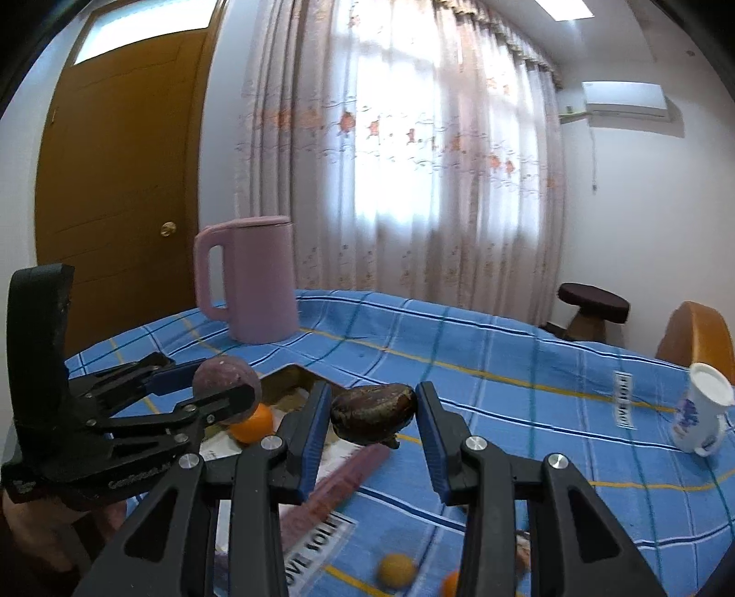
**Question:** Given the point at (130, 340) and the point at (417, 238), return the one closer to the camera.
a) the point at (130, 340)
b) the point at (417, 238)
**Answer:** a) the point at (130, 340)

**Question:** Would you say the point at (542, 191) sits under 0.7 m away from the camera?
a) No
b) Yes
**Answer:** a) No

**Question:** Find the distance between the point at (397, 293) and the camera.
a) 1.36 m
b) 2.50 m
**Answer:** a) 1.36 m

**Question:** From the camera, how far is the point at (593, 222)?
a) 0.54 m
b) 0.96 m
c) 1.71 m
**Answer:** c) 1.71 m

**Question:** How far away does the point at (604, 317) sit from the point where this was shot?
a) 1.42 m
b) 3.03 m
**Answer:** a) 1.42 m

